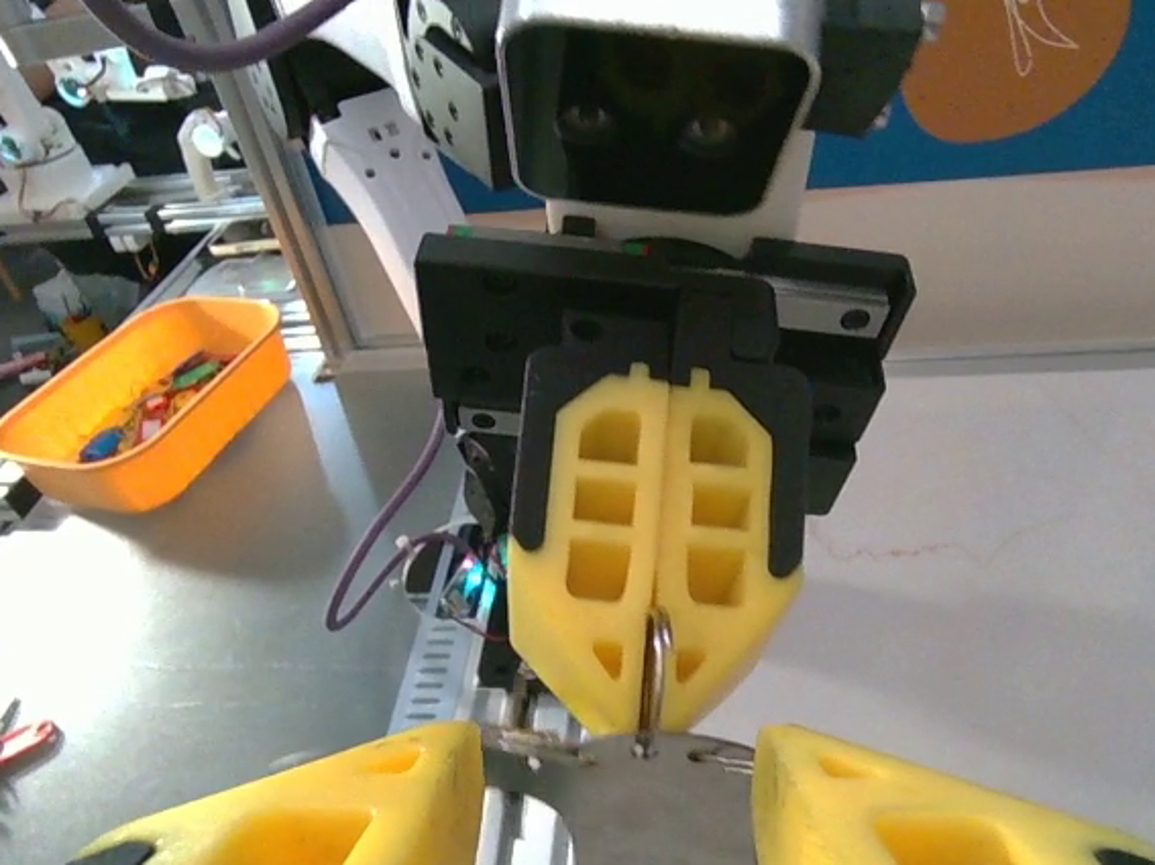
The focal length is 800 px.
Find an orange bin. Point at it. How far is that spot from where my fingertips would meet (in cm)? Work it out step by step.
Where the fingertips would meet: at (618, 760), depth ≈ 9.4 cm
Orange bin: at (43, 434), depth ≈ 68.7 cm
Forward = object depth - fingertip depth = 68.7 - 9.4 = 59.3 cm
Right of the fingertips ≈ -49.0 cm
Down from the fingertips ≈ -6.8 cm
Distance = √(forward² + right² + down²) = √(59.3² + (-49.0)² + (-6.8)²) = 77.2 cm
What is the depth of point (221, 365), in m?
0.786
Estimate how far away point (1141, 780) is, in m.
0.413
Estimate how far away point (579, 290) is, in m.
0.154
